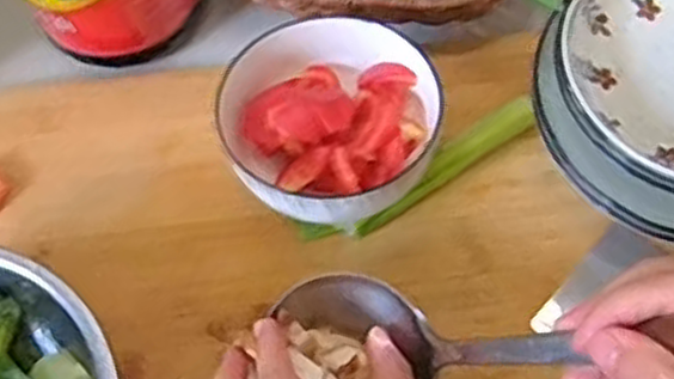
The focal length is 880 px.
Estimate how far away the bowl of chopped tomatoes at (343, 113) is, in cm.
51.2
